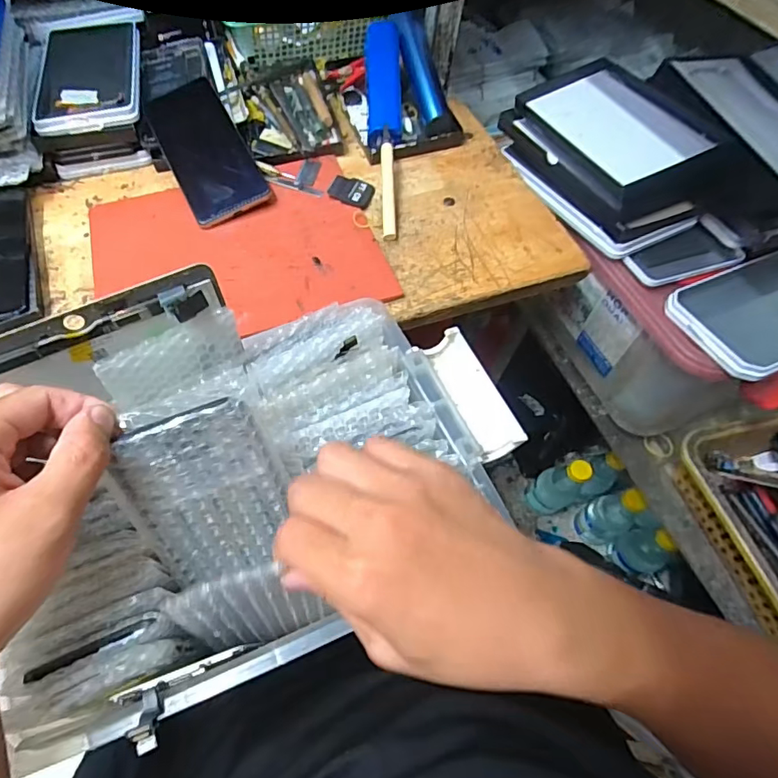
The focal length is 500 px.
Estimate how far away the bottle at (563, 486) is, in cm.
84.8
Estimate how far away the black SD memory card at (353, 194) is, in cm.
49.5
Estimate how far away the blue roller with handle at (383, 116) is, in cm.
50.2
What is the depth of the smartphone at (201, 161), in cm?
49.3
